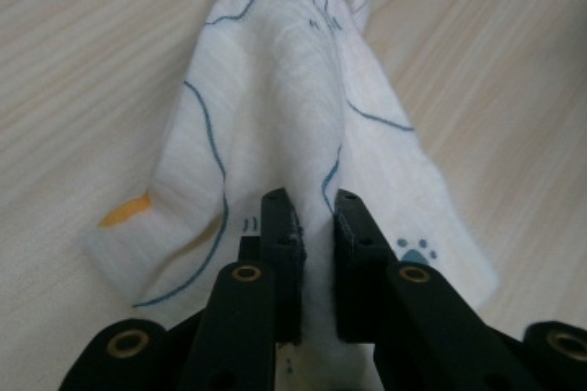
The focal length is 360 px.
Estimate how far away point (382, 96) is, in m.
0.126
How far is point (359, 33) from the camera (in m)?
0.151
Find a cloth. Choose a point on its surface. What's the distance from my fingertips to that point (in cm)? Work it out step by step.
Where the fingertips would meet: at (307, 219), depth ≈ 11.4 cm
Cloth: at (291, 121), depth ≈ 9.5 cm
Ahead = object depth - fingertip depth = 9.5 - 11.4 = -1.9 cm
Right of the fingertips ≈ -0.6 cm
Down from the fingertips ≈ -2.7 cm
Straight-line distance = √(ahead² + right² + down²) = √((-1.9)² + (-0.6)² + (-2.7)²) = 3.4 cm
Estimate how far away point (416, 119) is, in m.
0.160
